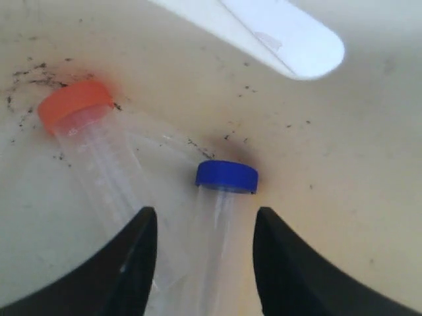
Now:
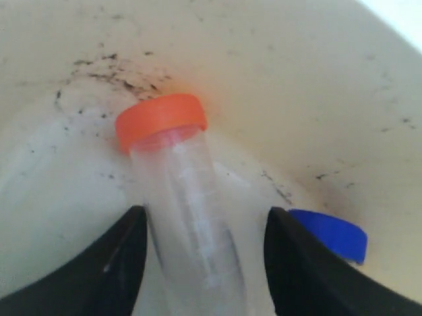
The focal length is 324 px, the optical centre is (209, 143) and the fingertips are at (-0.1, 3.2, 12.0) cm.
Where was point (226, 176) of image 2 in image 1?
[159, 147]
